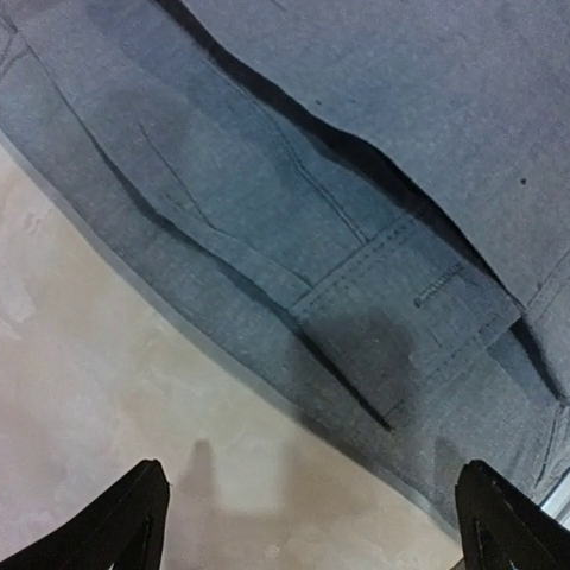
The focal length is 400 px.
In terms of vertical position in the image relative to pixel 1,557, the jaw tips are further up.
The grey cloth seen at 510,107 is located 0.149 metres from the end effector's fingertips.
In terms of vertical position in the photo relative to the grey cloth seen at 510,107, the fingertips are further down.
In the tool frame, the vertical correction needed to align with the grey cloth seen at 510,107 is 0.091 metres up.
